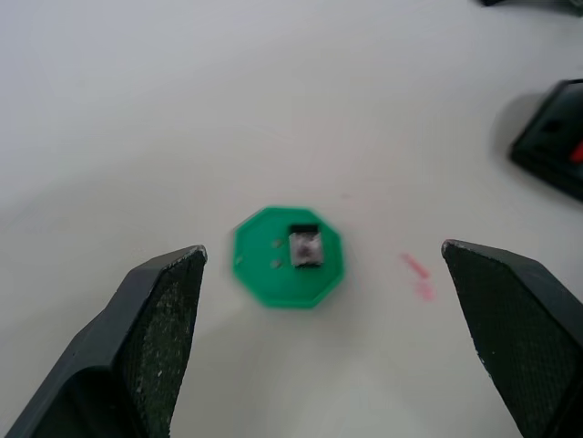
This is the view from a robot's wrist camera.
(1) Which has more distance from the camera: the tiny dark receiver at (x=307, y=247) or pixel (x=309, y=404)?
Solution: the tiny dark receiver at (x=307, y=247)
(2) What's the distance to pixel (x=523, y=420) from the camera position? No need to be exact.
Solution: Approximately 7 centimetres.
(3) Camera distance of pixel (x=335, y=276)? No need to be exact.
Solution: Roughly 15 centimetres from the viewpoint.
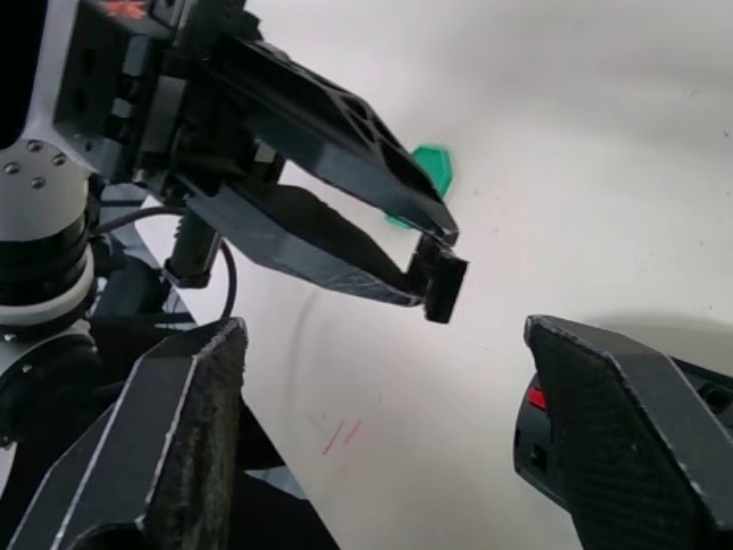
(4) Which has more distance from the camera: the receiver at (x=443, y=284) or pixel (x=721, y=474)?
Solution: the receiver at (x=443, y=284)
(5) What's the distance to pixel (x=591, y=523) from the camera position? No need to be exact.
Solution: Approximately 8 centimetres.
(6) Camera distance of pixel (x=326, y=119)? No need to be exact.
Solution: Roughly 13 centimetres from the viewpoint.
